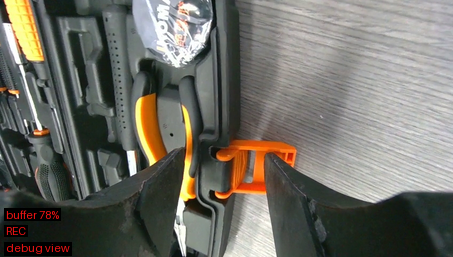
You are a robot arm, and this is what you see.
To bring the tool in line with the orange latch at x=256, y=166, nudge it right.
